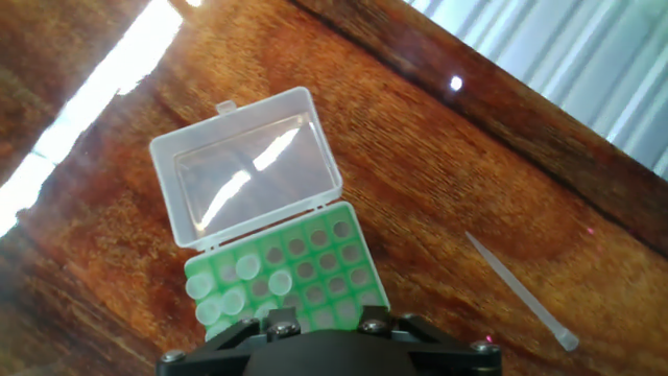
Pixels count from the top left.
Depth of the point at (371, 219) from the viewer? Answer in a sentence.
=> The distance between the camera and the point at (371, 219) comes out to 0.466 m.
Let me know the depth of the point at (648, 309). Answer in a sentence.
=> Relative to the camera, the point at (648, 309) sits at a depth of 0.470 m.
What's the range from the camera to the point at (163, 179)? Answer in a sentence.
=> The distance from the camera to the point at (163, 179) is 0.355 m.
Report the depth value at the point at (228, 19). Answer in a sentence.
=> Seen from the camera, the point at (228, 19) lies at a depth of 0.466 m.
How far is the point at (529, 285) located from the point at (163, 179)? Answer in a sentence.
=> The straight-line distance between the point at (529, 285) and the point at (163, 179) is 0.356 m.
